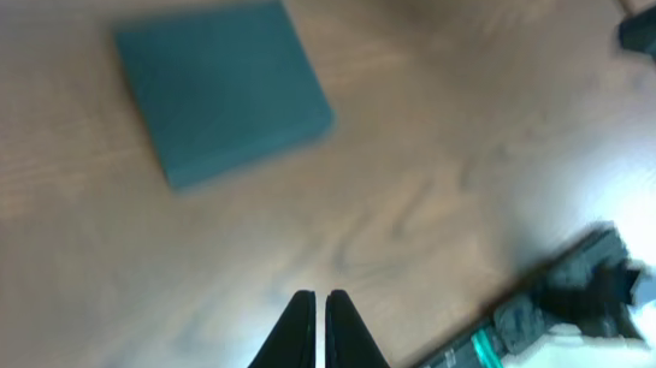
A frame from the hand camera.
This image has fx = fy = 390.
From the viewpoint of this photo, the point at (4, 248) is 40.9 cm away.
The direct distance between the point at (172, 117) and the point at (385, 263) works out to 33.0 cm.
The point at (348, 168) and the point at (172, 117) differ in depth, and the closer of them is the point at (172, 117).
The Euclidean distance from the point at (348, 168) to the point at (188, 122) measures 22.9 cm.
The point at (321, 144) lies at roughly 54.6 cm from the camera.
